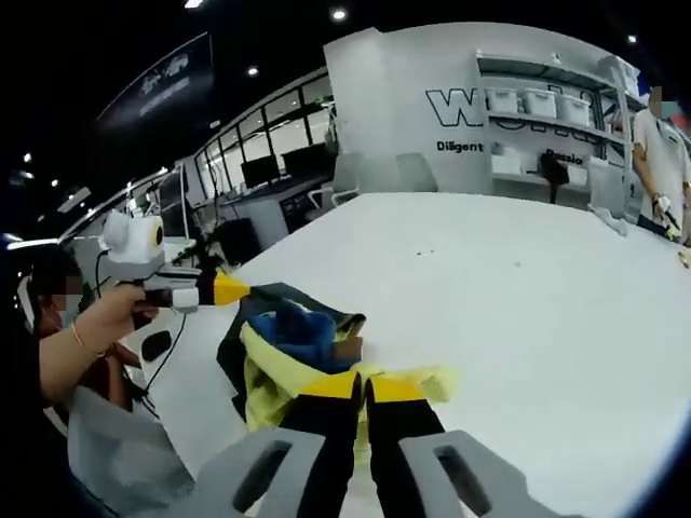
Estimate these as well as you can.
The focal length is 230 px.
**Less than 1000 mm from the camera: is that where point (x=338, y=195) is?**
No

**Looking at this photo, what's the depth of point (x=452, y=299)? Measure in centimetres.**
Approx. 35.6 cm

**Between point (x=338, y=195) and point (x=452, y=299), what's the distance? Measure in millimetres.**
Approx. 1711 mm

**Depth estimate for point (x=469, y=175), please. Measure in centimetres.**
Approx. 216.1 cm

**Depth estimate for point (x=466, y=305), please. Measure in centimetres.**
Approx. 33.6 cm

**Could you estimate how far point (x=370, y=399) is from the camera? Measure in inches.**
Approx. 3.4 in

